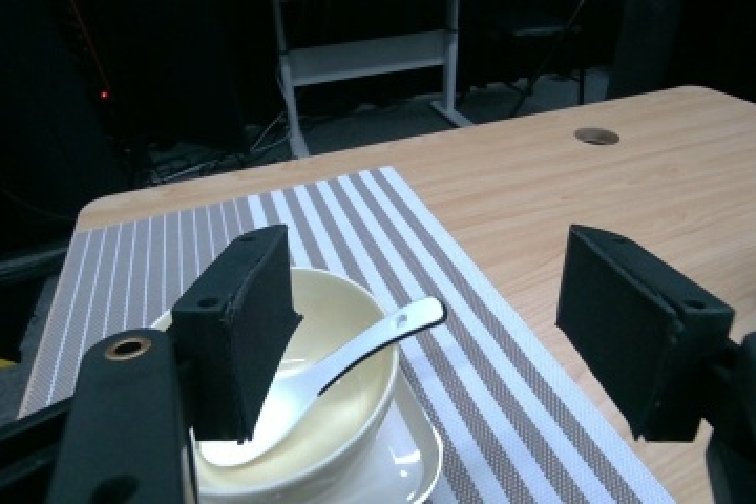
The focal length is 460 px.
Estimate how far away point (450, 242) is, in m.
0.38
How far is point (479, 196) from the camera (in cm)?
43.0
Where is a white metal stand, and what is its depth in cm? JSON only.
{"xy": [366, 57], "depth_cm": 196.2}
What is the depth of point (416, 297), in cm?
32.5
